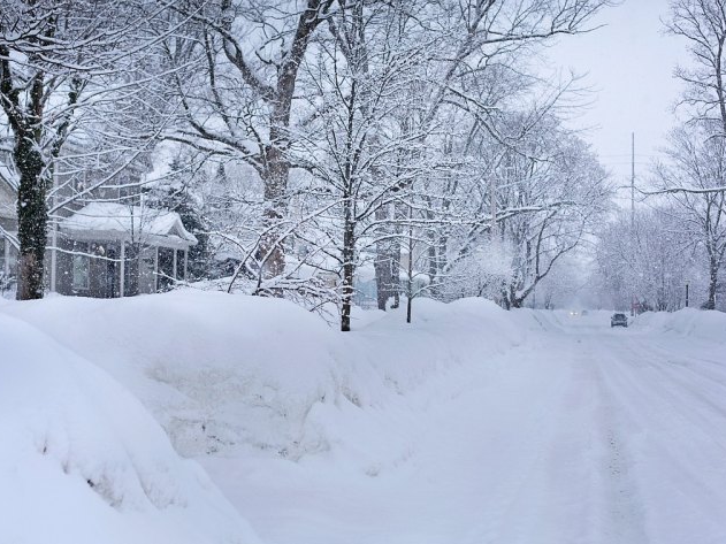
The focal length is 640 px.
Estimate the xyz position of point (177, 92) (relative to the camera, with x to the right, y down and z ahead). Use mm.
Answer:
(-3345, -3240, 11473)

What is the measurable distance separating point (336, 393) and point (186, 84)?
857cm

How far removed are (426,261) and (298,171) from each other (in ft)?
22.9

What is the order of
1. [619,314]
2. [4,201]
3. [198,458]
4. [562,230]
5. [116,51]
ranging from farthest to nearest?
[619,314] → [562,230] → [4,201] → [116,51] → [198,458]

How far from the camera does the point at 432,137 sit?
43.0 feet

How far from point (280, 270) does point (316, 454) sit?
295 inches

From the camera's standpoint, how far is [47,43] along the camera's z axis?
25.1ft

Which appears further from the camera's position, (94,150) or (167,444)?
(94,150)

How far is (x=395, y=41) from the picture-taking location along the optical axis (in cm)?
1207

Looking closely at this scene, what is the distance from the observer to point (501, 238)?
119ft

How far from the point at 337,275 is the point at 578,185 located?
27288mm

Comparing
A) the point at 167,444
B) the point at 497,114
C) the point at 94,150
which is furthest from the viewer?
the point at 497,114

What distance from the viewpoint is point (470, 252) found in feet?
89.1

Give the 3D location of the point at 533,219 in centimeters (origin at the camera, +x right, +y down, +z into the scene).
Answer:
(995, -310, 3813)

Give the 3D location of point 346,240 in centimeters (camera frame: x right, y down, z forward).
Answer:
(-28, -53, 1107)

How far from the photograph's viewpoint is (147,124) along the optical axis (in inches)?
435

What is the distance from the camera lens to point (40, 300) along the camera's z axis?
673 cm

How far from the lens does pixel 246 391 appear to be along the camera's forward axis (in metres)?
6.08

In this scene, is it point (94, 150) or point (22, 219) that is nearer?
point (22, 219)

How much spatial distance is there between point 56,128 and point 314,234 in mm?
4483

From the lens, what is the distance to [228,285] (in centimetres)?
1006

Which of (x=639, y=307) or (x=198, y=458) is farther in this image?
(x=639, y=307)

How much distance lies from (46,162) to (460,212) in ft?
29.2
